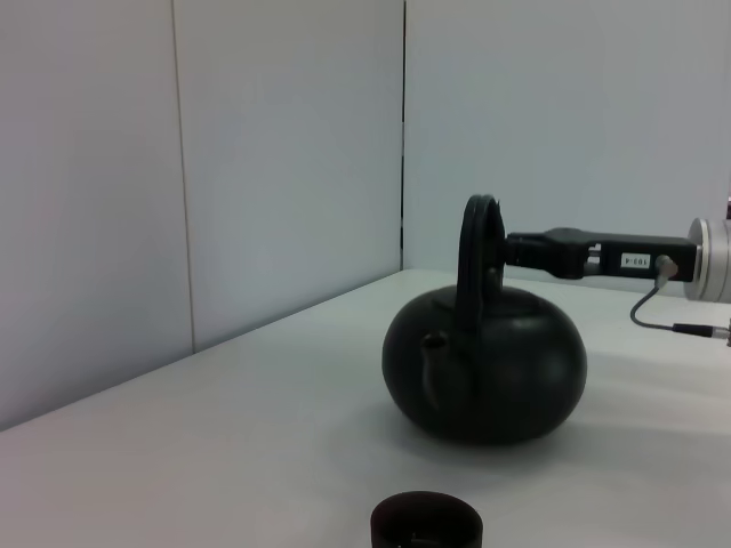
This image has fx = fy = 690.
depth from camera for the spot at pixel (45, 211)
0.513 meters
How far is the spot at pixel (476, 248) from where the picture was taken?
0.411 meters
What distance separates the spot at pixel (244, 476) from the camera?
0.422 meters
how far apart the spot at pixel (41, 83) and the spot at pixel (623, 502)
0.466 meters
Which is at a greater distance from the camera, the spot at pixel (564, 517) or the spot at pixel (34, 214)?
the spot at pixel (34, 214)
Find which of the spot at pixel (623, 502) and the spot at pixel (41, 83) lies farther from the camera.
the spot at pixel (41, 83)
